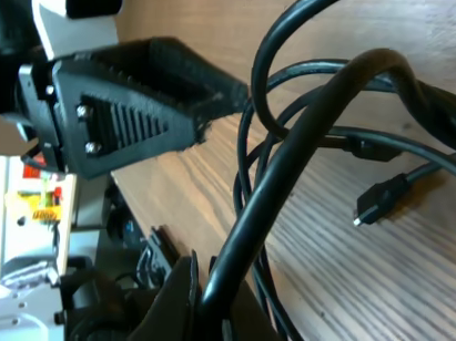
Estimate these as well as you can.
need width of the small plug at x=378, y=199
1.9 centimetres
